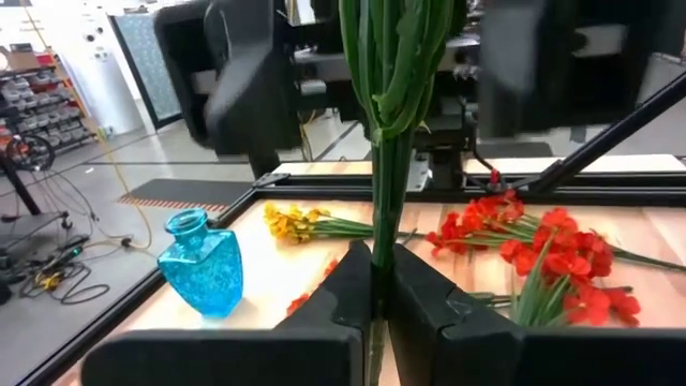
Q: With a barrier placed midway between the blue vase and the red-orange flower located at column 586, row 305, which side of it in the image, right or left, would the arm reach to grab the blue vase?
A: left
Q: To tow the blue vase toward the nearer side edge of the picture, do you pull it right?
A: no
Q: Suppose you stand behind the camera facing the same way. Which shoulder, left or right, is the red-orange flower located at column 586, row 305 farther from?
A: left
